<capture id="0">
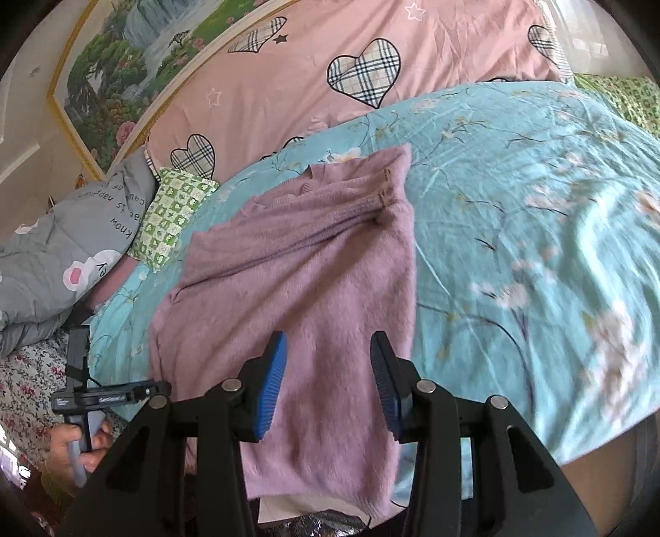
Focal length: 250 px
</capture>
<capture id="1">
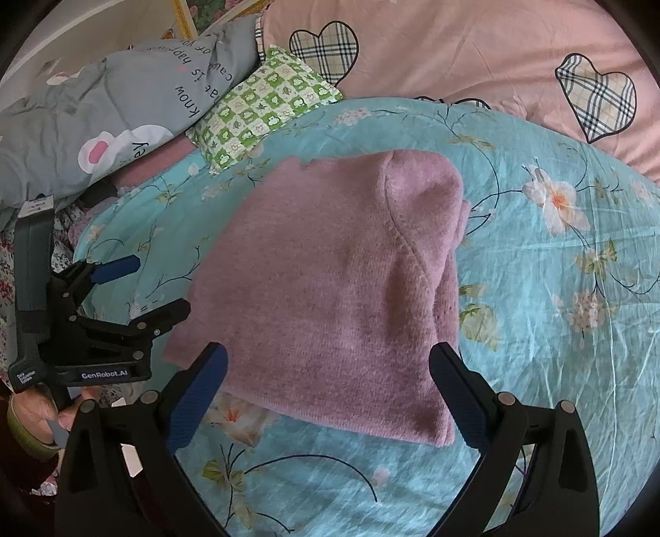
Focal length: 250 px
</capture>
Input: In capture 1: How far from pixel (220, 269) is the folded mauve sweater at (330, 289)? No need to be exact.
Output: 10 centimetres.
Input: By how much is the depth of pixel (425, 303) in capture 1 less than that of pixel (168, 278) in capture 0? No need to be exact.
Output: 43 centimetres.
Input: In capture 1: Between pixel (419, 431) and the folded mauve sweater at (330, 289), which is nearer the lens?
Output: Pixel (419, 431).
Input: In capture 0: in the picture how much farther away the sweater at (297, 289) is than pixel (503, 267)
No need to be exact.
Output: 12 centimetres.
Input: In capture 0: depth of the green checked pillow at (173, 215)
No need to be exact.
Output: 71 centimetres.
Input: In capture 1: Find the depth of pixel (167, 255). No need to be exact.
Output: 33 centimetres.
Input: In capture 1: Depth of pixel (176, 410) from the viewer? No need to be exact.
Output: 6 centimetres.
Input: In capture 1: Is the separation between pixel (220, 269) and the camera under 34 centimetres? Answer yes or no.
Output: Yes.
